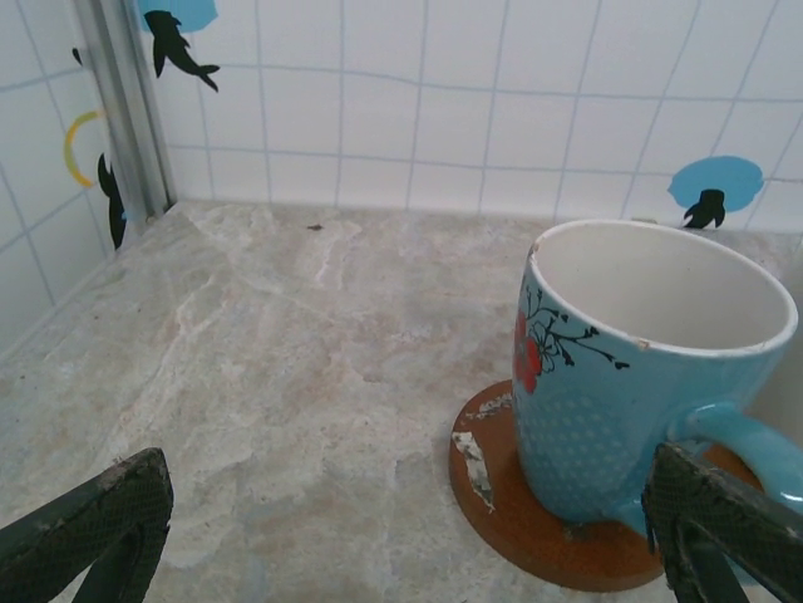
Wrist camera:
<question>what's the side-to-side gap from the fingers to the round brown wooden coaster at (496, 496)</question>
<answer>Should be 3.9 centimeters to the right.</answer>
<question>Would you say the blue cup at (634, 377) is less than 12 centimeters from the gripper's fingertips?</question>
<answer>yes</answer>
<question>Work out whether, in its camera frame, the gripper shifts up or down to point straight at the round brown wooden coaster at (496, 496).</question>
<answer>Nudge it down.</answer>
<question>how far forward must the claw go to be level with the round brown wooden coaster at (496, 496)</question>
<answer>7.8 centimeters forward.</answer>
